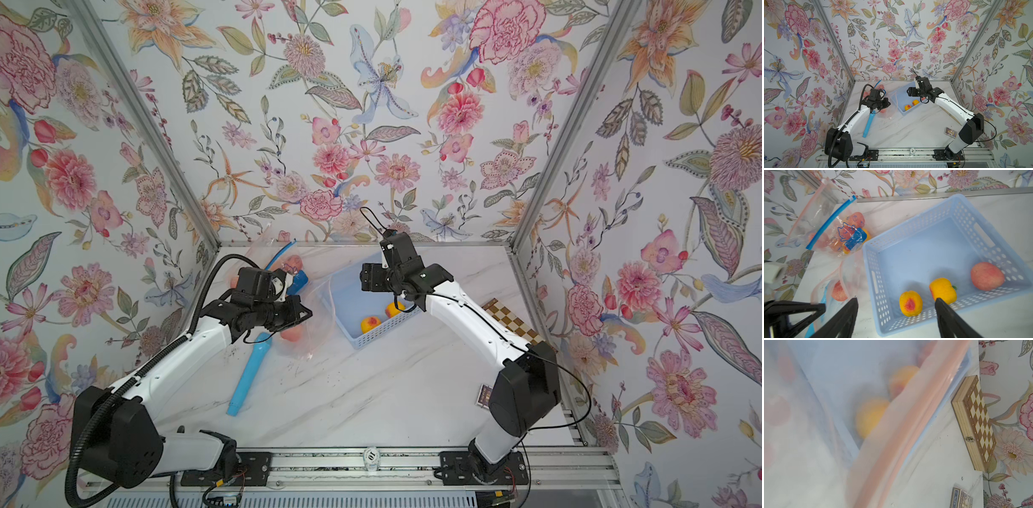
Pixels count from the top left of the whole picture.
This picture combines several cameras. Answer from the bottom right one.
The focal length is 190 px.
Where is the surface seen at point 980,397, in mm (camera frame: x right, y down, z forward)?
(224, -76, 627)

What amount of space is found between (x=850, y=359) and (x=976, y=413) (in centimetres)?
42.7

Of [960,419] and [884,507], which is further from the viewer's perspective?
[960,419]

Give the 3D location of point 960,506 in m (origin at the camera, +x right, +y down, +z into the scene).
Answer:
(0.146, 0.193, 0.552)

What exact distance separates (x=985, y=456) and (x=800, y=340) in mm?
602

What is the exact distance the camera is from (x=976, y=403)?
604 mm

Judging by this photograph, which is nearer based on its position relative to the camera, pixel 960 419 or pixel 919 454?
pixel 919 454

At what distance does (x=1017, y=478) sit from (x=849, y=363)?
677mm

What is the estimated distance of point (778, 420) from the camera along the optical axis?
0.203 meters

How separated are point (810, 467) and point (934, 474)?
316mm

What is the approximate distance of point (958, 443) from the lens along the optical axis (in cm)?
58.7

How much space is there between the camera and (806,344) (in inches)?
8.87

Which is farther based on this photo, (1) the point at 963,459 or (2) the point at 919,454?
(1) the point at 963,459

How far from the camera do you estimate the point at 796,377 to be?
0.711 feet

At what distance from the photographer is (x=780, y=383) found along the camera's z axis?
7.97 inches

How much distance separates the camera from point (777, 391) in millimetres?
200

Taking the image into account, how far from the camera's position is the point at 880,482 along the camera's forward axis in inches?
3.40
